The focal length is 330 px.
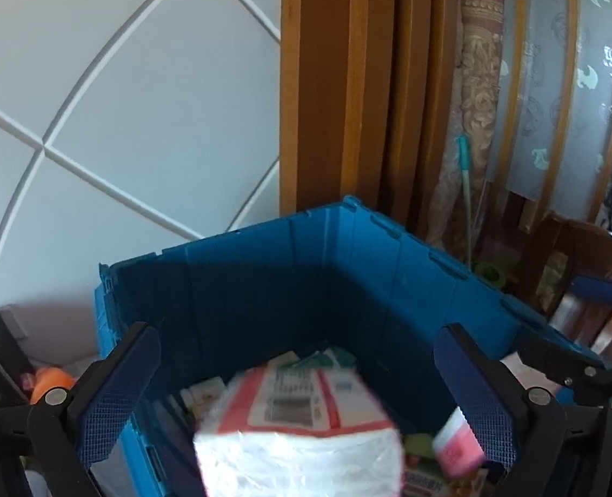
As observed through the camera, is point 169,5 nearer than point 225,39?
Yes

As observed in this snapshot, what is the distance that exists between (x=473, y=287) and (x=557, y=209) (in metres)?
1.058

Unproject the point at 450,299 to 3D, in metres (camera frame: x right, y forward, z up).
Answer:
(0.188, 0.405, -0.068)

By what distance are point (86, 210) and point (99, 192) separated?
0.043 meters

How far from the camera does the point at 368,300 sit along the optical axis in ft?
1.801

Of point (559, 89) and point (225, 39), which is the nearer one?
point (225, 39)

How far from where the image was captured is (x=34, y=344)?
1.649 feet

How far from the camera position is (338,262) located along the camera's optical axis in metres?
0.590

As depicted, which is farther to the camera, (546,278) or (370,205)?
(546,278)

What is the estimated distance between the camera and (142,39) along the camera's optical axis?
0.423 m

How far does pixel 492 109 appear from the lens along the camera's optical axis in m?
0.905

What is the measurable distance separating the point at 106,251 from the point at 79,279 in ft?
0.269

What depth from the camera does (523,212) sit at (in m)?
1.223

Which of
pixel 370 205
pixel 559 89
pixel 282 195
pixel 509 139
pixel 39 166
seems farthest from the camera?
pixel 509 139

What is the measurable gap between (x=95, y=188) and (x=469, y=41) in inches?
42.08

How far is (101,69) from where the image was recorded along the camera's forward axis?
0.405 metres

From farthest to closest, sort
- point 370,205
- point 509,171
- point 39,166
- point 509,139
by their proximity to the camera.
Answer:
point 509,171, point 509,139, point 370,205, point 39,166

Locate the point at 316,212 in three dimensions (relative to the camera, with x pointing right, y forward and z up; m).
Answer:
(0.017, 0.540, 0.058)

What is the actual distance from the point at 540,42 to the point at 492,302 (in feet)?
3.791

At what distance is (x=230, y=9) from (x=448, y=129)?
2.235 ft

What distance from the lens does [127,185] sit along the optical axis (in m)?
0.528

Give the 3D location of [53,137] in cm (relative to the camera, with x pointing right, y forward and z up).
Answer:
(-40.8, 40.3, 17.3)

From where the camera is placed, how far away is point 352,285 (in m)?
0.579
